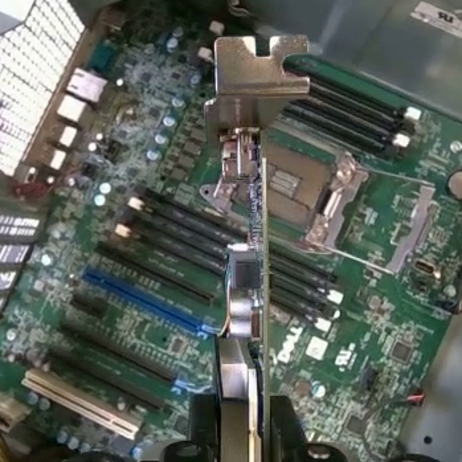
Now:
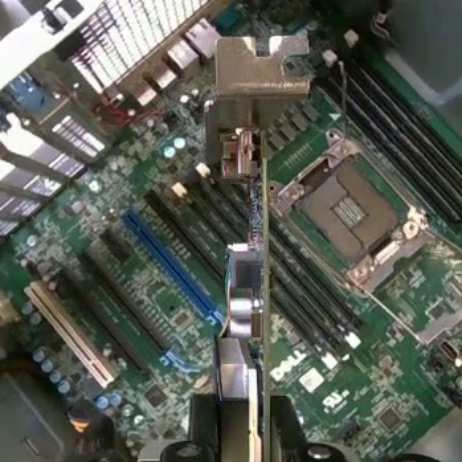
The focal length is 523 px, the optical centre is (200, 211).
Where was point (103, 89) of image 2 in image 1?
[14, 170]
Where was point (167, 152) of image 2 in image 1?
[98, 201]
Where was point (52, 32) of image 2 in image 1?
out of view
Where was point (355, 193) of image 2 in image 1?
[282, 164]
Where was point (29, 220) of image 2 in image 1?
[1, 317]
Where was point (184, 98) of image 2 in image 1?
[92, 146]
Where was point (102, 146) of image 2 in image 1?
[37, 221]
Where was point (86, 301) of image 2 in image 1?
[83, 367]
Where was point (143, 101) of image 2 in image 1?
[56, 165]
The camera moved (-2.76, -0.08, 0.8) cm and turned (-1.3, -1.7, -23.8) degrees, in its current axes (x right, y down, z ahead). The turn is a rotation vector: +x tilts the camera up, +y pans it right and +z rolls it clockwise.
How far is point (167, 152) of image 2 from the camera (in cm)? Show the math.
Match in image 1: (98, 201)
Lens distortion: small
Corrected for the turn = (98, 201) rotated by (1.3, 1.7, 23.8) degrees = (128, 153)
Shift in x = 128 - 167 = -39 px
Pixels from centre = 128 - 200 = -72 px
Depth = (focal length · move right - pixels from centre · move ahead) / shift = (523 · (-2.76) - (-72) · 0.8) / (-39) = (-1443.48 - (-57.6)) / (-39) = -1385.88 / (-39) = 35.5 cm
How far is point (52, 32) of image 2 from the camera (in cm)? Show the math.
Match in image 1: out of view, so can't triangulate
Depth ≈ 22.0 cm
